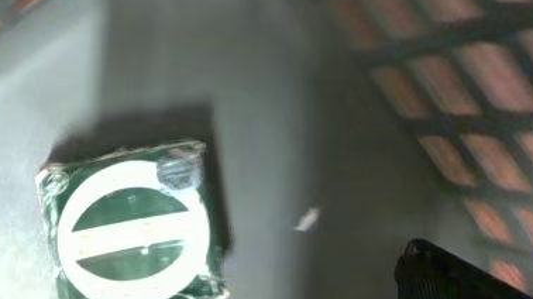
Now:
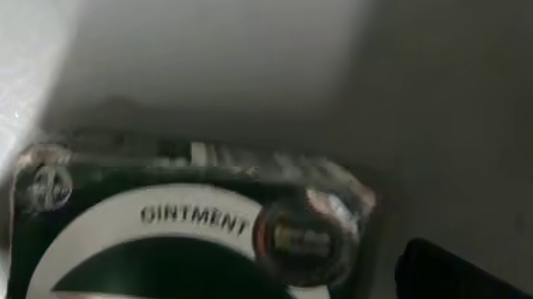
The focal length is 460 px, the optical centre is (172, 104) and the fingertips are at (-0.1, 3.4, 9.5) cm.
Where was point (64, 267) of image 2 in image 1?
[74, 219]
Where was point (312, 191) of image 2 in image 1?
[173, 149]
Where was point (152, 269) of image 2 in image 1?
[115, 208]
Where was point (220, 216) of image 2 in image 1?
[137, 173]
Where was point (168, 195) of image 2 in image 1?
[112, 170]
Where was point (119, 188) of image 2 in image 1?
[88, 174]
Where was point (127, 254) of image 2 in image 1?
[101, 204]
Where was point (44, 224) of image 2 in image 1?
[57, 202]
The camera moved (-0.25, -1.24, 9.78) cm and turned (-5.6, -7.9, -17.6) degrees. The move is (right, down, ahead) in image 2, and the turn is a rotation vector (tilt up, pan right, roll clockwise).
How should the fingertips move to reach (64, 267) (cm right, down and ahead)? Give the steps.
Same point in image 1: (74, 219)
Lens distortion: small
Without the rotation = (74, 219) rotated by (5.6, 7.9, 17.6) degrees = (117, 147)
Parallax in y = 147 - 267 = -120 px
Pixels from centre = 147 - 104 = 43 px
Depth = (focal length * move down - pixels from centre * move ahead) / parallax = (460 * (-1.24) - 43 * 9.78) / (-120) = (-570.4 - 420.54) / (-120) = -990.94 / (-120) = 8.3 cm
Right of the camera = (x - centre x) * depth / focal length = (64 - 172) * 8.3 / 460 = -1.9 cm
Down from the camera = (y - centre y) * depth / focal length = (267 - 104) * 8.3 / 460 = 2.9 cm
From the fingertips = (right, down, depth) - fingertips = (-1.9, 2.9, 8.3) - (-0.1, 3.4, 9.5) = (-1.8, -0.5, -1.2) cm
Between the fingers? yes
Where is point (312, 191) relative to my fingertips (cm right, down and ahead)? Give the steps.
Same point in image 1: (173, 149)
Lens distortion: small
Without the rotation = (173, 149) rotated by (5.6, 7.9, 17.6) degrees = (229, 113)
Parallax in x = 229 - 312 = -83 px
Pixels from centre = 229 - 172 = 57 px
Depth = (focal length * move right - pixels from centre * move ahead) / parallax = (460 * (-0.25) - 57 * 9.78) / (-83) = (-115 - 557.46) / (-83) = -672.46 / (-83) = 8.1 cm
Right of the camera = (x - centre x) * depth / focal length = (312 - 172) * 8.1 / 460 = 2.5 cm
Down from the camera = (y - centre y) * depth / focal length = (191 - 104) * 8.1 / 460 = 1.5 cm
From the fingertips = (right, down, depth) - fingertips = (2.5, 1.5, 8.1) - (-0.1, 3.4, 9.5) = (2.6, -1.9, -1.4) cm
Between the fingers? no
